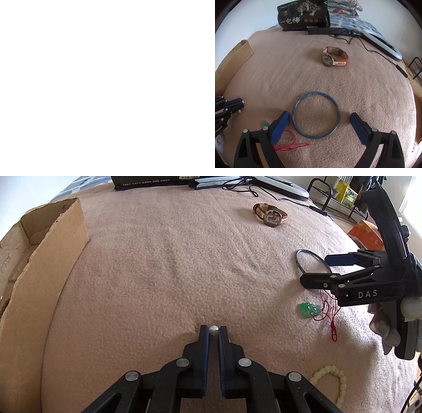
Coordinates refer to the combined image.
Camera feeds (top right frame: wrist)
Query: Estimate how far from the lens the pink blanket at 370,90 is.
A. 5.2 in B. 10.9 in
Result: A.
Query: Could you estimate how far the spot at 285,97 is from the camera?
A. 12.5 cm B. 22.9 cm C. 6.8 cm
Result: A.
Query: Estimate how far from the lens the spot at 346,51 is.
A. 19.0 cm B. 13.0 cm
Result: A.
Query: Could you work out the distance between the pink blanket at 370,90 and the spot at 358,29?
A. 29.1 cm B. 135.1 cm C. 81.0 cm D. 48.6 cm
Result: D.
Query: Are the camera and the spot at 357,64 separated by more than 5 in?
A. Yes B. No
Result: A.
